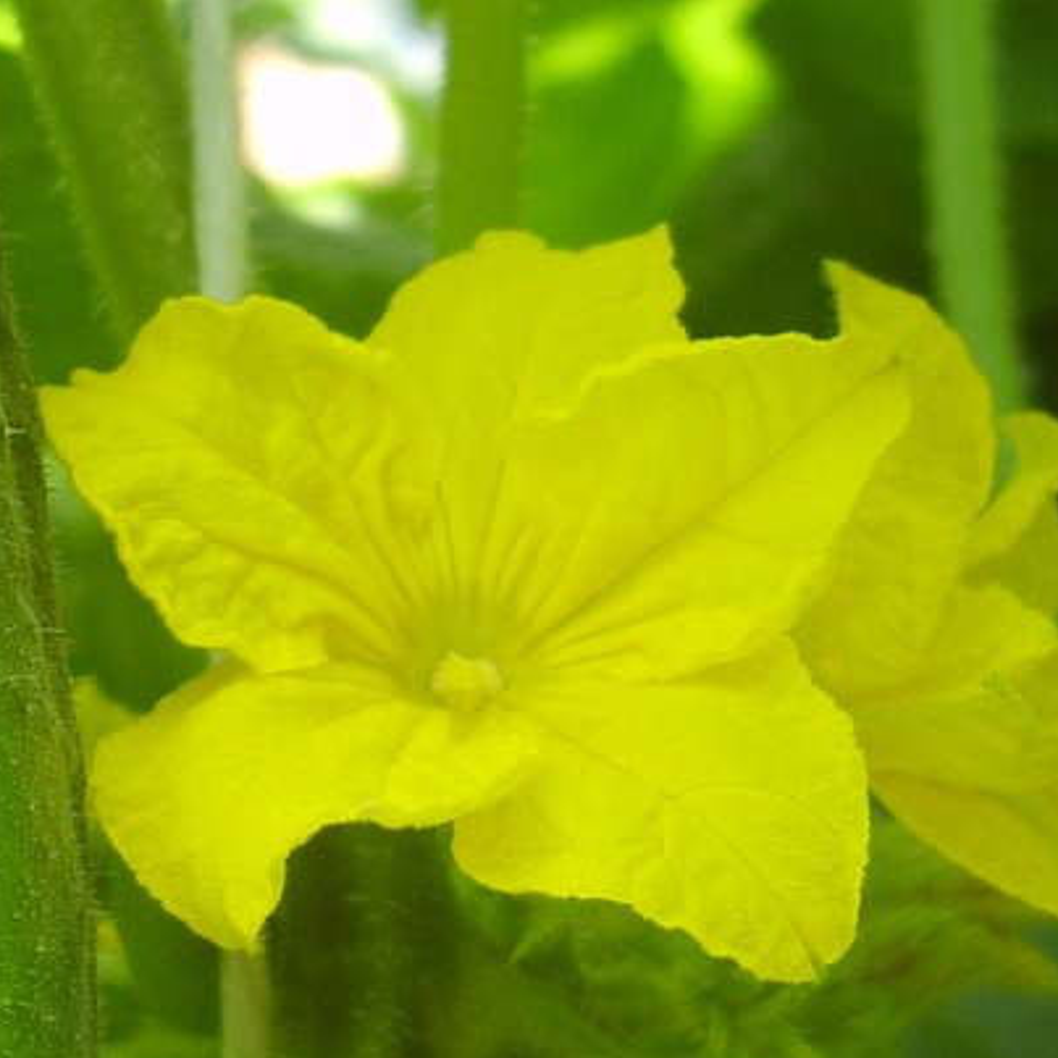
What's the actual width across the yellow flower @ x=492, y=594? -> Around 5.1 cm across.
